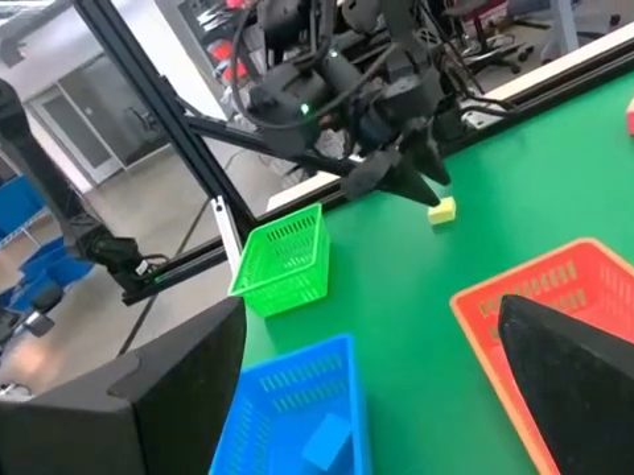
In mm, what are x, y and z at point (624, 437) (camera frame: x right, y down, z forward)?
(48, 31, 65)

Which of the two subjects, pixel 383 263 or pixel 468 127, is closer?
pixel 383 263

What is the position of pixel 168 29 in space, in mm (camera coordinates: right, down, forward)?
(-1315, -1845, 3801)

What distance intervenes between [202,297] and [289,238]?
6.161 feet

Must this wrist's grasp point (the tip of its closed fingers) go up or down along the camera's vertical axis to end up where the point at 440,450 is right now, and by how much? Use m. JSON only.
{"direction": "down", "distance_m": 0.128}

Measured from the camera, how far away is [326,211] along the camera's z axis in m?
0.668

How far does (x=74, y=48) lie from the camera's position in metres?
3.777

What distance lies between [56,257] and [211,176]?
9.938 ft

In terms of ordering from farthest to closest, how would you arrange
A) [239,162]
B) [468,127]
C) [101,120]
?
[101,120], [239,162], [468,127]

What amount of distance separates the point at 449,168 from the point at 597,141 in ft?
0.587

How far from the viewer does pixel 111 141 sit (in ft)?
13.511

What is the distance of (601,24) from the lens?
8.419 feet

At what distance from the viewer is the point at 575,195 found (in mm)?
424

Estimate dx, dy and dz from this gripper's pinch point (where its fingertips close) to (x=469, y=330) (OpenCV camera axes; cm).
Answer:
(9.0, 4.4, 17.7)

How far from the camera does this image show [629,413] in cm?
6.4

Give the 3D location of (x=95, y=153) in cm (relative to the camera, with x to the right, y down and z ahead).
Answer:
(-214.0, -81.2, 417.4)

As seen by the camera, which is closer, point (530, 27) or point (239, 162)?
point (530, 27)

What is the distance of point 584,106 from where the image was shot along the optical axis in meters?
0.549

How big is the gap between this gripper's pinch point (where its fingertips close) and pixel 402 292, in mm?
340

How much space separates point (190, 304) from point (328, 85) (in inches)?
83.76

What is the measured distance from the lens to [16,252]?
3363mm

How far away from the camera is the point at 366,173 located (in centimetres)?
40.8

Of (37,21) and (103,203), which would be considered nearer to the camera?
(37,21)

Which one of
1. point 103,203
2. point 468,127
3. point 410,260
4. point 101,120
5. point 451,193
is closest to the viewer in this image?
point 410,260

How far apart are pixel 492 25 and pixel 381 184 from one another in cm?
326.8

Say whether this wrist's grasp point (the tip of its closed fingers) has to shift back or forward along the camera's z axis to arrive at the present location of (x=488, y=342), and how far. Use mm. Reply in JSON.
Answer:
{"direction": "forward", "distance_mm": 214}

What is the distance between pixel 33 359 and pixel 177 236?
1196 millimetres
